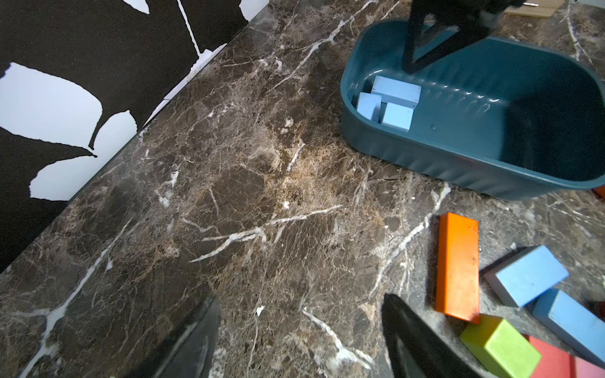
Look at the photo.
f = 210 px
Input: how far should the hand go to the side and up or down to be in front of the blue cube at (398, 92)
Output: Right: 5.2in; up: 2.4in.
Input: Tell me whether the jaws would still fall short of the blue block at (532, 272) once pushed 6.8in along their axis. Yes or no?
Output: No.
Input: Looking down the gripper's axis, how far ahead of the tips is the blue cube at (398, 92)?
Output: Roughly 9.2in.
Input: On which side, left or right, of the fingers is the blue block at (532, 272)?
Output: Right.
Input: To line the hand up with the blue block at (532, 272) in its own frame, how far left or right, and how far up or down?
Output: Right: 8.5in; down: 2.7in.
